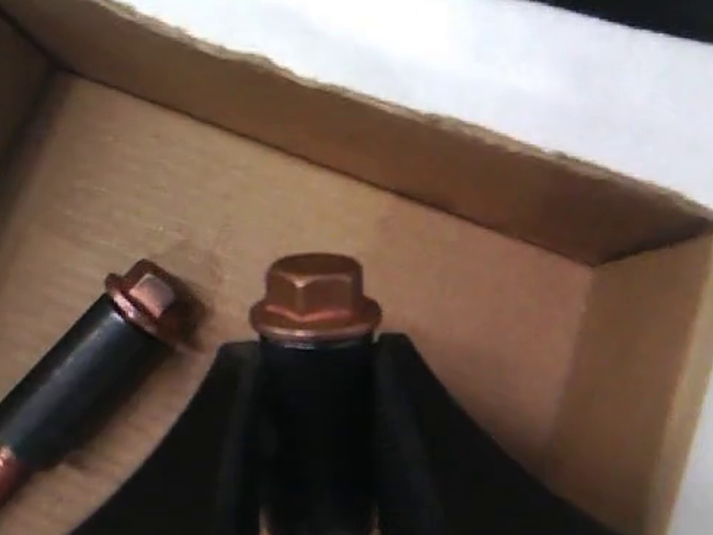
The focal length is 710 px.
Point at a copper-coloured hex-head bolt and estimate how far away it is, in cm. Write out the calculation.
Pixel: (315, 302)
Endpoints: (264, 298), (368, 298)
Size in pixels = 368 - 264 = 104 px
Actual size ≈ 1.5 cm
Distance from the camera = focal length * actual size / size in pixels = 710 * 1.5 / 104 = 10.2 cm
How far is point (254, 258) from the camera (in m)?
0.17
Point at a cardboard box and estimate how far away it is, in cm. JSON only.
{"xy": [40, 137], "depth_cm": 18.3}
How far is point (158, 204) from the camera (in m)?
0.18
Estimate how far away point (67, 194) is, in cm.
17.9
